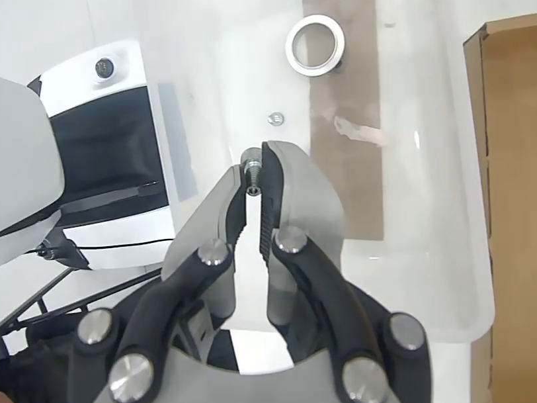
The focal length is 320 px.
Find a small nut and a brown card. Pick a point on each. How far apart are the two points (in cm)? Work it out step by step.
Small nut: pixel (274, 118), depth ~ 29.4 cm
Brown card: pixel (350, 186), depth ~ 28.0 cm
Offset in the image plane ~ 9.0 cm
Depth offset = 29.4 - 28.0 = 1.4 cm
Total distance = sqrt(offset in the image plane**2 + depth offset**2) = sqrt(9.0**2 + 1.4**2) = 9.1 cm
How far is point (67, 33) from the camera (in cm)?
119.5
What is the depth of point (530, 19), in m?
0.17
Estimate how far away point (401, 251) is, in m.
0.27
